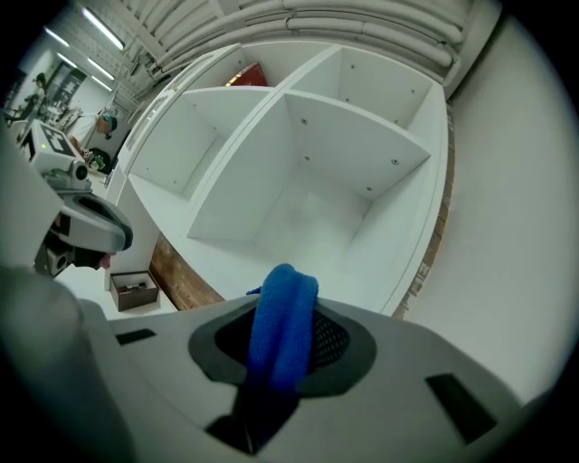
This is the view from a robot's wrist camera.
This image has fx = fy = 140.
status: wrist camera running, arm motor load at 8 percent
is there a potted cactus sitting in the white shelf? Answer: no, there's no cactus in the shelf.
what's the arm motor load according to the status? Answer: 8 percent
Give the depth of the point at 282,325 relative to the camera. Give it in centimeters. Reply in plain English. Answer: The image puts the point at 282,325 at a depth of 6.8 cm.
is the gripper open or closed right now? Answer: it looks closed on the blue cloth.
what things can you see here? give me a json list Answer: ["white shelf unit", "blue cloth", "red object", "small open box", "ceiling lights", "ceiling pipes", "gripper"]
